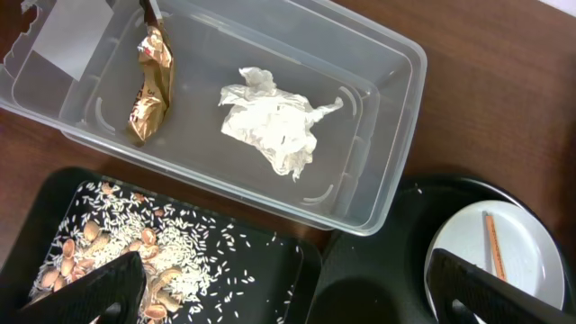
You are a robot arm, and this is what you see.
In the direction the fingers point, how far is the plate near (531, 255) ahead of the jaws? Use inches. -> Approx. 8.5 in.
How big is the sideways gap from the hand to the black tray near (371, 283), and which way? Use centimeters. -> From here, 9.8 cm to the right.
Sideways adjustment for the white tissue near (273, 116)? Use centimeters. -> About 1.6 cm to the left.
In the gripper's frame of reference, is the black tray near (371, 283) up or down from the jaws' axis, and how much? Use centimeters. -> Move the gripper 20.7 cm down.
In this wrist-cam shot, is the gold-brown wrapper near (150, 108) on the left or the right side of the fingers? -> Should be left.
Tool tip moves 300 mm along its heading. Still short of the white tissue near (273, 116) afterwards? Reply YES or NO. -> NO
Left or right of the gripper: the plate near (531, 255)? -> Pretty sure it's right.
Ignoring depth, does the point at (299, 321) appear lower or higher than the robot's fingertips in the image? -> The point at (299, 321) is lower in the image.
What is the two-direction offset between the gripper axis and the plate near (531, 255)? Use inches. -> It's 12.5 in to the right and 8.0 in down in the gripper's frame.
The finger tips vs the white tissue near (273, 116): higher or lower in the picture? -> In the picture, the finger tips appear lower than the white tissue near (273, 116).
